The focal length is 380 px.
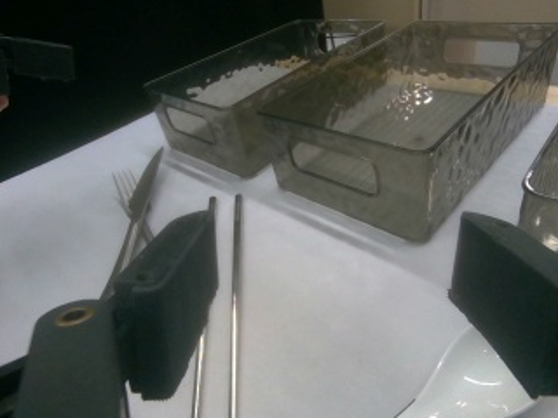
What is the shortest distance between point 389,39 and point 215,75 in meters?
0.215

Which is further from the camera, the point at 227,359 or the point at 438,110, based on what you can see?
the point at 438,110

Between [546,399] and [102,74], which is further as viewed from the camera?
[102,74]

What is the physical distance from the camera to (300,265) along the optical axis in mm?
270

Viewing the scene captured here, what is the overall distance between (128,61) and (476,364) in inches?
27.57

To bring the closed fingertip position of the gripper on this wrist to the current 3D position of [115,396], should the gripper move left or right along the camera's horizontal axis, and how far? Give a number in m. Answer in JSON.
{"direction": "left", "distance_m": 0.035}

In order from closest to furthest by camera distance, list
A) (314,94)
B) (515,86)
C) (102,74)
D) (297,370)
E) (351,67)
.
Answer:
1. (297,370)
2. (515,86)
3. (314,94)
4. (351,67)
5. (102,74)

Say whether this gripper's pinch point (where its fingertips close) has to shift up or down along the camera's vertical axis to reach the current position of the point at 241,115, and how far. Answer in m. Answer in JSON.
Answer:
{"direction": "up", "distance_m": 0.089}

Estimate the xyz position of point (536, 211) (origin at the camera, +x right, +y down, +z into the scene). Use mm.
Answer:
(123, 1, 173)

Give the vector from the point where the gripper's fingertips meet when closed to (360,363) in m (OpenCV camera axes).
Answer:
(0.029, 0.078, 0.092)

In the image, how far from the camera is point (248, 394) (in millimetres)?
204

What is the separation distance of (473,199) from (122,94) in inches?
24.45

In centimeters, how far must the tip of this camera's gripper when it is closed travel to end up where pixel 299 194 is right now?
22.2

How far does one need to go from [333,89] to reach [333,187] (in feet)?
0.416

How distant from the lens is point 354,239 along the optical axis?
0.280 metres

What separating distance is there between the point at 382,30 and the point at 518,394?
41.6cm

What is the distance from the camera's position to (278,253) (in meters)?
0.285

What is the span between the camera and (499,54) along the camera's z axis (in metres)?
0.386

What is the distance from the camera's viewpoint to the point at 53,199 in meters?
0.423

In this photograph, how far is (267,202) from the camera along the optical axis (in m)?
0.338

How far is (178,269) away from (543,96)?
1.378 ft

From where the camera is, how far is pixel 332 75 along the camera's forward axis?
359 millimetres

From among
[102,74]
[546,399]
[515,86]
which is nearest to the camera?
[546,399]

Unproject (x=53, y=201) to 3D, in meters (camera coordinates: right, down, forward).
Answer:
(-0.242, -0.008, 0.420)

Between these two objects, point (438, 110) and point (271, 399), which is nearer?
point (271, 399)

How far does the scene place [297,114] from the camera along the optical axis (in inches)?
13.50

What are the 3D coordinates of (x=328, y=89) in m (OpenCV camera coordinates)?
(0.048, -0.115, 0.361)
